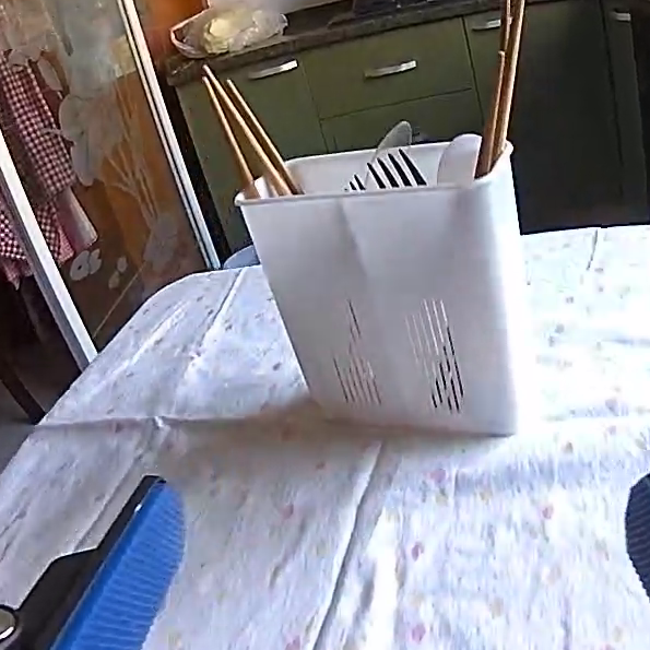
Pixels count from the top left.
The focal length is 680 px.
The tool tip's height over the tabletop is 17.3 cm.
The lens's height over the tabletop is 26.9 cm.
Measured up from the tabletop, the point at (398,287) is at 10.4 cm.
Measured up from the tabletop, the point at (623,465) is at 0.0 cm.
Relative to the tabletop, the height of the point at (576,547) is 0.0 cm.
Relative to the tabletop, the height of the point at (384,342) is 6.8 cm.
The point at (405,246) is 12.8 cm above the tabletop.
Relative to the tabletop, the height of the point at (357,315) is 8.5 cm.
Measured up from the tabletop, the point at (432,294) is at 9.9 cm.
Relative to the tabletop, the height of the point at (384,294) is 9.9 cm.
